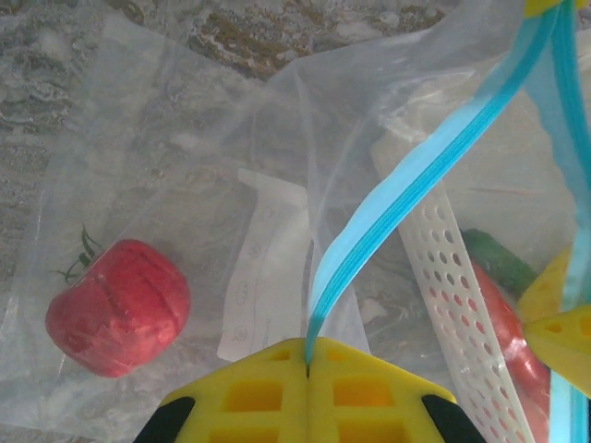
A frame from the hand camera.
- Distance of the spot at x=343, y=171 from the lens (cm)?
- 27.8 cm
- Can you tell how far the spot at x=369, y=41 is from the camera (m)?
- 0.288 m
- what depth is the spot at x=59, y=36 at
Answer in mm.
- 240 mm
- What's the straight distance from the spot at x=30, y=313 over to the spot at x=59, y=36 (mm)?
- 183 mm
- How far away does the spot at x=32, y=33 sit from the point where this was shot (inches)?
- 9.3 in
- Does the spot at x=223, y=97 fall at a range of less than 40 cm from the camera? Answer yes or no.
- Yes
